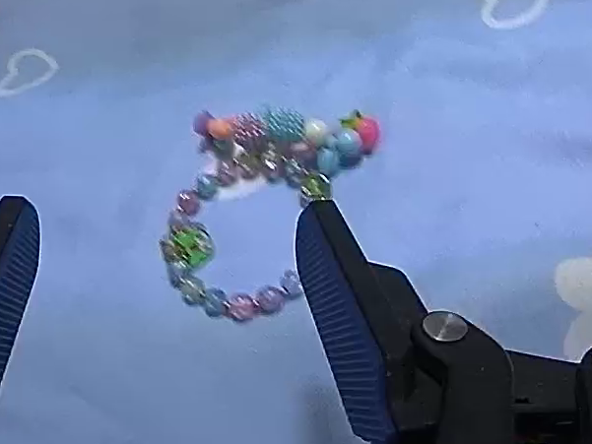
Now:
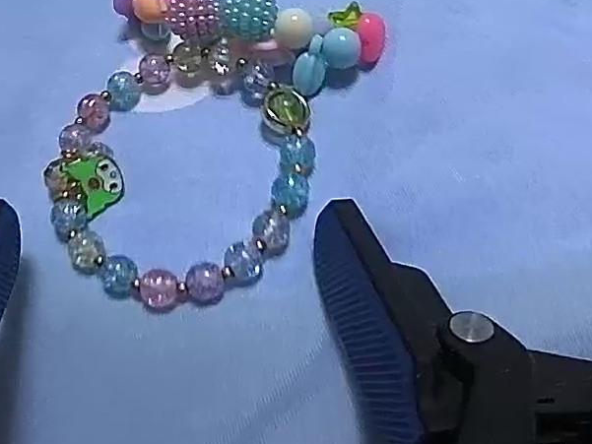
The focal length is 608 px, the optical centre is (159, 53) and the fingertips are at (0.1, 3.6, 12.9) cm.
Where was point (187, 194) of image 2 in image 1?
[253, 249]
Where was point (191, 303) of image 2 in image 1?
[262, 314]
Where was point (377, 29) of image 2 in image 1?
[372, 128]
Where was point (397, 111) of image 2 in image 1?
[390, 181]
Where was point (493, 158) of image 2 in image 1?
[452, 205]
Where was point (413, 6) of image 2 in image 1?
[399, 107]
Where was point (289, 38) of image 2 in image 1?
[313, 140]
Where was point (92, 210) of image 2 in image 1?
[194, 264]
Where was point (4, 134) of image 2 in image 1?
[121, 225]
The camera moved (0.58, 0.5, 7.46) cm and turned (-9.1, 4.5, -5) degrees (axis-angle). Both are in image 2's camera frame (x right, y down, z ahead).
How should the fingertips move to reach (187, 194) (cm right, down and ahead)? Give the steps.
In image 1: (253, 249)
Lens distortion: too large to triangulate
Depth by eye ≈ 13.2 cm
Right of the camera = (x − centre x) × depth / focal length = (187 − 159) × 13.2 / 608 = 0.6 cm
Down from the camera = (y − centre y) × depth / focal length = (194 − 53) × 13.2 / 608 = 3.1 cm
Offset = (right, down, depth) − fingertips = (0.6, 3.1, 13.2) − (0.1, 3.6, 12.9) = (0.5, -0.5, 0.3) cm
Would the fingertips close on that exact spot? yes
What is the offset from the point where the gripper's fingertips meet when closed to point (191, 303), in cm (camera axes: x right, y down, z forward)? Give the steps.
In image 1: (262, 314)
Lens distortion: too large to triangulate
Depth by eye ≈ 11.6 cm
Right of the camera ≈ 0.6 cm
Down from the camera ≈ 5.1 cm
Offset = (right, down, depth) − fingertips = (0.6, 5.1, 11.6) − (0.1, 3.6, 12.9) = (0.5, 1.5, -1.3) cm
Would the fingertips close on that exact spot? maybe
